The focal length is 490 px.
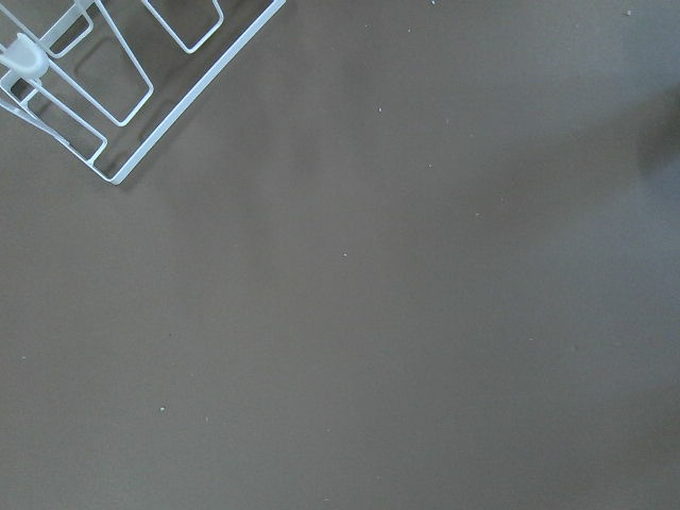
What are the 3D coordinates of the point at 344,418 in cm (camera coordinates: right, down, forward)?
(0.4, 13.6, 41.7)

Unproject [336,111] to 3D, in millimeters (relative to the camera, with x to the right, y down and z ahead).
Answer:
(-3, -128, 432)

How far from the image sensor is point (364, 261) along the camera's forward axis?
425 millimetres

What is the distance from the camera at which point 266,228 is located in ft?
1.39

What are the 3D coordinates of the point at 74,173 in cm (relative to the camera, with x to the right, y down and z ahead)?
(-22.7, -7.2, 42.3)

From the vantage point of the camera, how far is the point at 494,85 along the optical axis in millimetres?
438

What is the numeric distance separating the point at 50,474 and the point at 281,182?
31.2 centimetres

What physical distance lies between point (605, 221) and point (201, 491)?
1.370 ft

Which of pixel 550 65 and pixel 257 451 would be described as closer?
pixel 257 451

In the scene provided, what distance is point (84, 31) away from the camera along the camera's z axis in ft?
1.39

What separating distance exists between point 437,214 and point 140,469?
331mm

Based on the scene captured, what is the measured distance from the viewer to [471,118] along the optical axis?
1.429ft

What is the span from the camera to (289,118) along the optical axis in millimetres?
430

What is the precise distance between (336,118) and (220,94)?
0.10 m

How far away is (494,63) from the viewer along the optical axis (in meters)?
0.44

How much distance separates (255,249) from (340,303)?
86 mm

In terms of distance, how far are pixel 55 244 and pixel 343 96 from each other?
0.913 ft

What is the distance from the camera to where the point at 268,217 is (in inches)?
16.73

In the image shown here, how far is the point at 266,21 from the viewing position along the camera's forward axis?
434 mm
